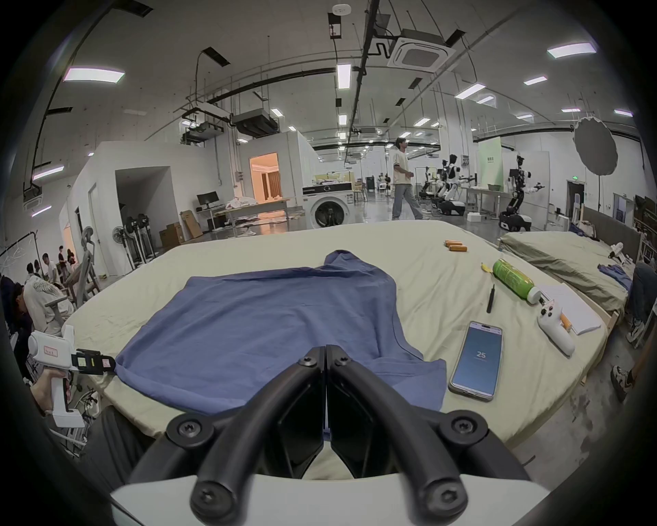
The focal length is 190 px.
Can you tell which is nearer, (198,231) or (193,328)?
(193,328)

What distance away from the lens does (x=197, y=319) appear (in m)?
0.398

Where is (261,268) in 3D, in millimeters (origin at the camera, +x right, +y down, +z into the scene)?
(-239, 19, 664)

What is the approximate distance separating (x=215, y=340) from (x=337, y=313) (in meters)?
0.259

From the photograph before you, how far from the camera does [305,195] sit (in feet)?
7.129

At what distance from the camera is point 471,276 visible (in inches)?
17.69

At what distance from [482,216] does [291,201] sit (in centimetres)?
621.5

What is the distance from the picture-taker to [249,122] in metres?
4.682

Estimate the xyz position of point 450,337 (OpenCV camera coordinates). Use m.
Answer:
(0.211, 0.128, 0.280)

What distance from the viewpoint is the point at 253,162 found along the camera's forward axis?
21.845 ft

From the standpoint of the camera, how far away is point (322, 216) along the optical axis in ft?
7.609

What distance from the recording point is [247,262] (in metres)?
0.744

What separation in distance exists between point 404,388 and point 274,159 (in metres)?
7.952

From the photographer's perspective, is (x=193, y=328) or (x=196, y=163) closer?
(x=193, y=328)

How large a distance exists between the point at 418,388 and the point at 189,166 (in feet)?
23.572

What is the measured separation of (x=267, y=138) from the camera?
19.855ft

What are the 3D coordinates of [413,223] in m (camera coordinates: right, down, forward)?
(0.506, -0.241, 1.078)

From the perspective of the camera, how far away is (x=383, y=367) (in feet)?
0.766

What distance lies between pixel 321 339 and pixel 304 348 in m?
0.036

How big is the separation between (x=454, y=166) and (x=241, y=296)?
17.303ft

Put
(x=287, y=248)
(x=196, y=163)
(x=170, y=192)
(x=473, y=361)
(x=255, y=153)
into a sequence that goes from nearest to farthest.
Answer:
1. (x=473, y=361)
2. (x=287, y=248)
3. (x=170, y=192)
4. (x=196, y=163)
5. (x=255, y=153)

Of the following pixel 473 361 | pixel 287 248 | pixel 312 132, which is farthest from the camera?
pixel 312 132
